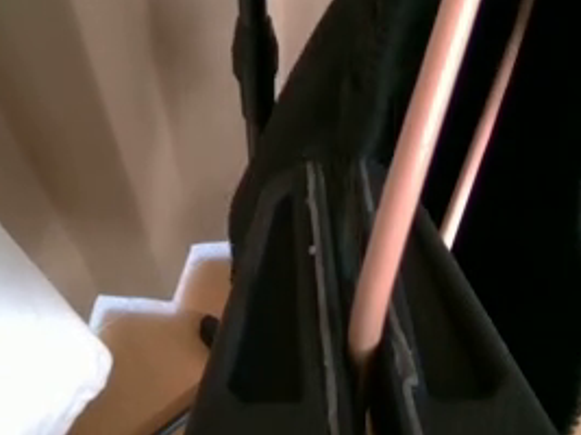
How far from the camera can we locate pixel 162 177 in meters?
0.98

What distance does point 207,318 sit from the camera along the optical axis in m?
1.25

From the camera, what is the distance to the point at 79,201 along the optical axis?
91.3 cm

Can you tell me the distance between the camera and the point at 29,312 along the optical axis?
0.67m

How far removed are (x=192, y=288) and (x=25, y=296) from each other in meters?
0.61

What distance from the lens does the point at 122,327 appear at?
124.4 centimetres

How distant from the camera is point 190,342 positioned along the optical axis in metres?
1.24

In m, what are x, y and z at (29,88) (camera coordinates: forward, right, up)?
(0.726, -0.269, 0.134)

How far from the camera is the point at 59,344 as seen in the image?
730mm

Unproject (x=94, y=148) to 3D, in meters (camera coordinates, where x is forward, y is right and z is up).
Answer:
(0.853, -0.237, 0.083)

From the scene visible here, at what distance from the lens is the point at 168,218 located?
3.475 ft

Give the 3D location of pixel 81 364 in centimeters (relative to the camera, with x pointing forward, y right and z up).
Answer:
(78.3, -23.2, -16.2)

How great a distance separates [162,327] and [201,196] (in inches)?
11.82

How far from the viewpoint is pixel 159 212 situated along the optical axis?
1037 millimetres
